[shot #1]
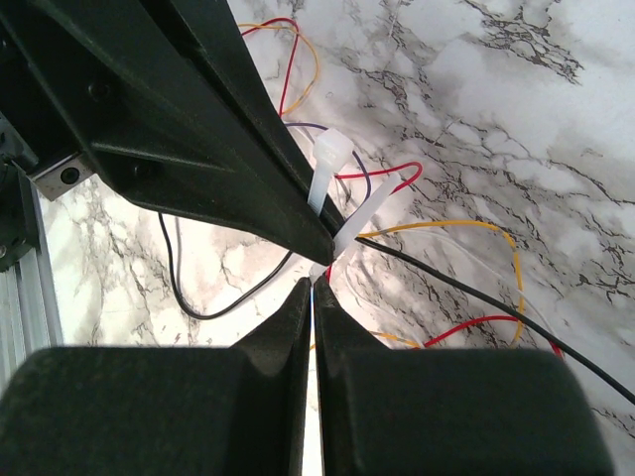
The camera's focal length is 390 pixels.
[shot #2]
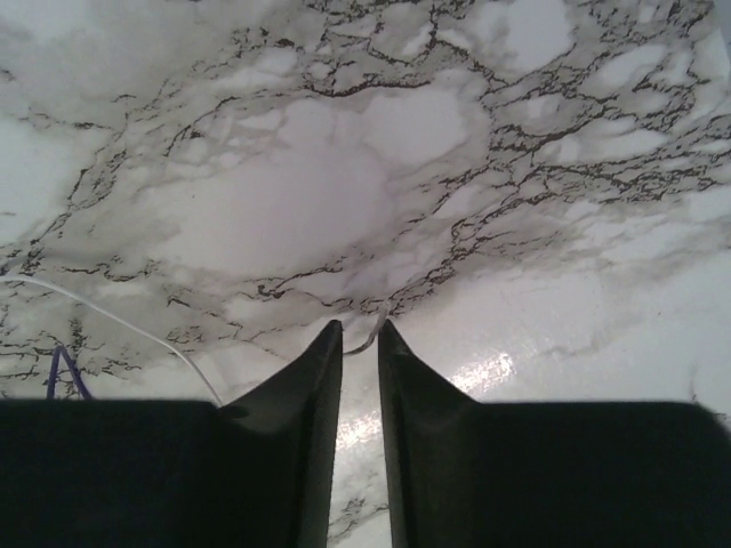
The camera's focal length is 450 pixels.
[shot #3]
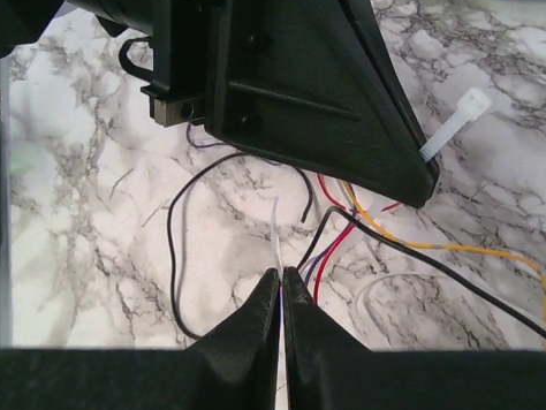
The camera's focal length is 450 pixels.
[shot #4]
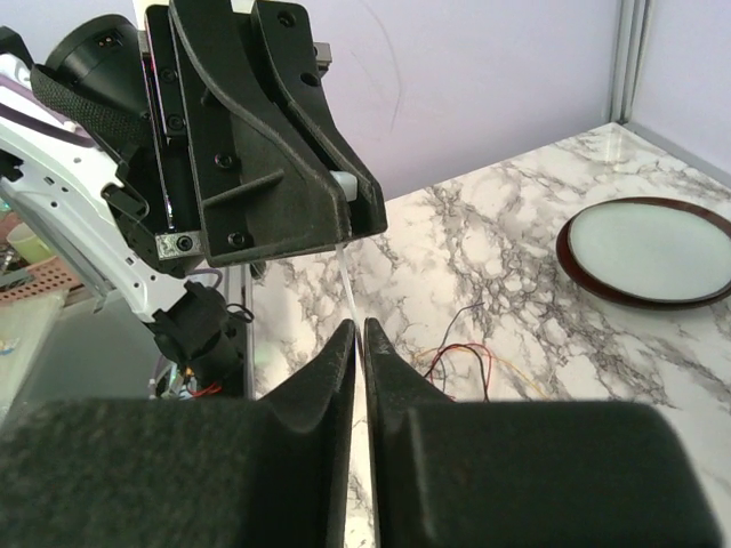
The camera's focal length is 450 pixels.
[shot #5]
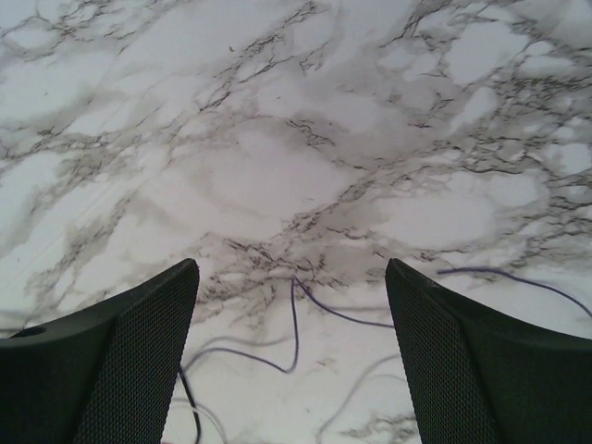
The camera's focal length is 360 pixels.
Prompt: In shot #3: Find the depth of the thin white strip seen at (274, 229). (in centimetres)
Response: 29.6

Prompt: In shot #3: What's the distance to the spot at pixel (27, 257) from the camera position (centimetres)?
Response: 34.8

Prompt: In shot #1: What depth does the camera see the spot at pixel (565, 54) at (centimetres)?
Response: 21.1

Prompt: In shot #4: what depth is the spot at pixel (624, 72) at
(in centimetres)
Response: 77.6

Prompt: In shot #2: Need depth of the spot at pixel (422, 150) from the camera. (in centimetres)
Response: 14.6

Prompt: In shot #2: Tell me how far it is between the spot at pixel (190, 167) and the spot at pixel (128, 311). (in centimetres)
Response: 5.7

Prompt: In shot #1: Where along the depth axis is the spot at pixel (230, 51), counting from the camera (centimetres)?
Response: 10.0

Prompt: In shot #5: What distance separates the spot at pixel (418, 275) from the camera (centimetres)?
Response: 12.6

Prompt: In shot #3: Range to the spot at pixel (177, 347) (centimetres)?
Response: 26.5

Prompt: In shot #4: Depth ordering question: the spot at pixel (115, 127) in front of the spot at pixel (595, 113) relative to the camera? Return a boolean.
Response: true

